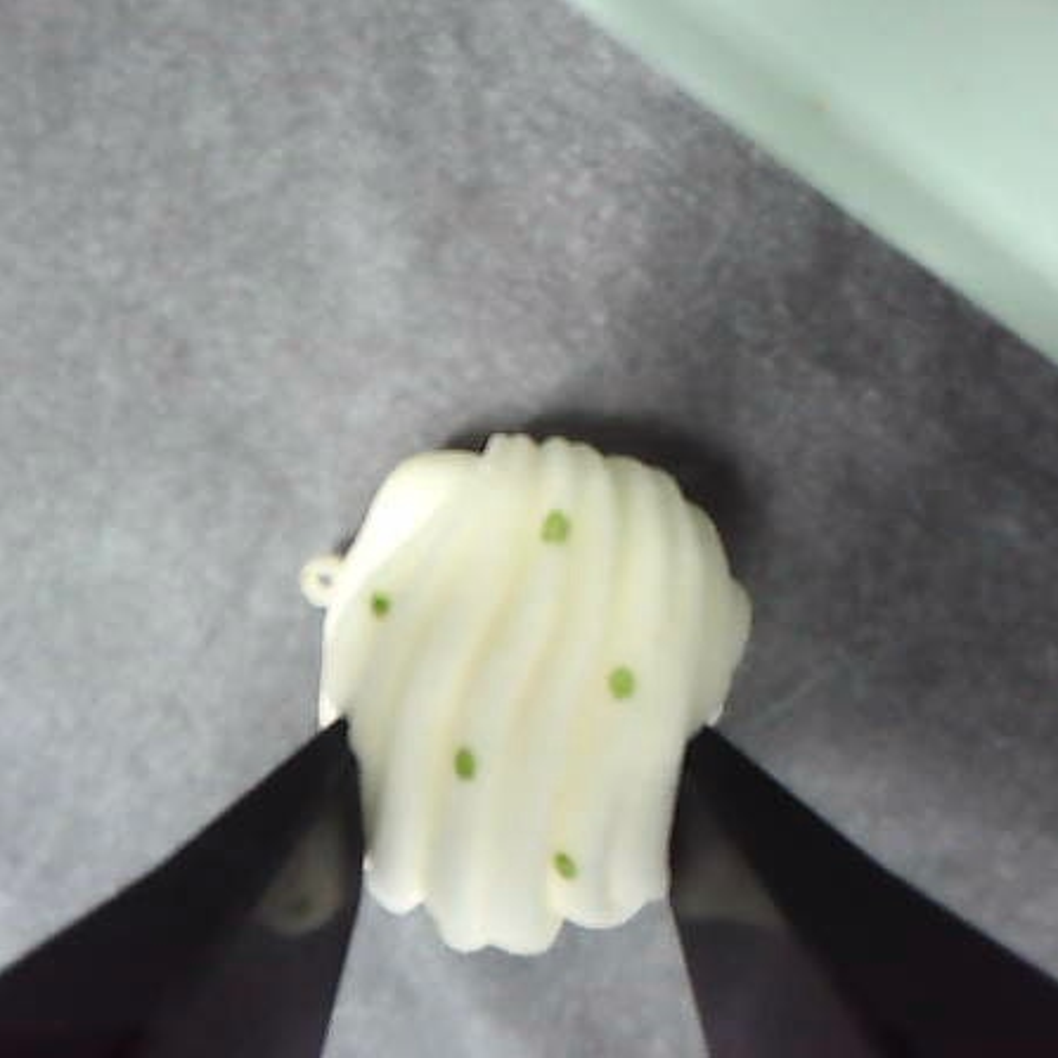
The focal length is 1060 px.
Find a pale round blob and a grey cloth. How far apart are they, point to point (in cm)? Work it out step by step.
Pale round blob: pixel (540, 614), depth ~ 10.8 cm
Grey cloth: pixel (150, 230), depth ~ 13.4 cm
Gap in the image plane ~ 6.6 cm
Depth gap = 13.4 - 10.8 = 2.6 cm
Straight-line distance = sqrt(gap in the image plane**2 + depth gap**2) = sqrt(6.6**2 + 2.6**2) = 7.1 cm
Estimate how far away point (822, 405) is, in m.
0.129
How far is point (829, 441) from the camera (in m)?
0.129
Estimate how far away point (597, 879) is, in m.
0.104
